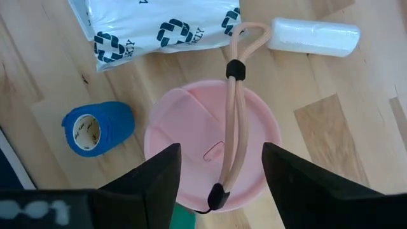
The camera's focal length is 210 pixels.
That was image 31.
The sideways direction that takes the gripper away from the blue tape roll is right.
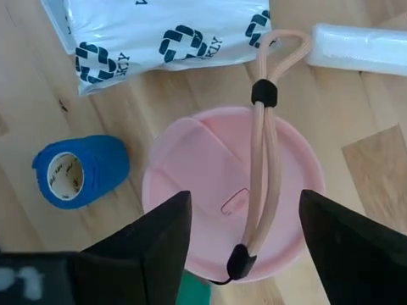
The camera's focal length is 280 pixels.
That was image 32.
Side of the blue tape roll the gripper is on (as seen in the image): right
